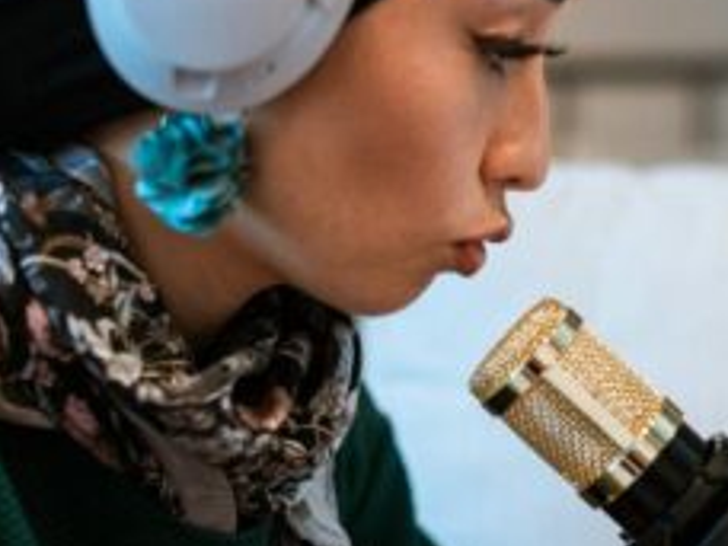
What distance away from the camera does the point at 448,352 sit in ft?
4.03

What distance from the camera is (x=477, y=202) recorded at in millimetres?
732

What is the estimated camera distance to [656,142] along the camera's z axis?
3.11m

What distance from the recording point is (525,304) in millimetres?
1230

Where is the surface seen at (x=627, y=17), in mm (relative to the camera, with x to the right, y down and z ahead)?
(457, -443, 3140)

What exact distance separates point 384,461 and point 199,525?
235mm

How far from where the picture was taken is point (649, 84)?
3133 mm

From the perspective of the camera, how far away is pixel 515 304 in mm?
1234

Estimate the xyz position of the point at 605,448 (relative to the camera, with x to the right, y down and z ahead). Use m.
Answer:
(0.09, 0.07, 0.71)

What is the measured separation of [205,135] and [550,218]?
63cm

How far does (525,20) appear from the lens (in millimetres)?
722

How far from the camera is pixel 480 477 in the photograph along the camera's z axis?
45.9 inches

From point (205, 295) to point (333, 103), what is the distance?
124mm

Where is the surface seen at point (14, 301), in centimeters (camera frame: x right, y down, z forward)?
(-14, 1, 72)

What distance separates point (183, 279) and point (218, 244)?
0.02 meters

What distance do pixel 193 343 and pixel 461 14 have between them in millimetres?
199

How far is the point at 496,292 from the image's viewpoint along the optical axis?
4.07 feet

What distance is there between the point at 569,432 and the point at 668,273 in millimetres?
519
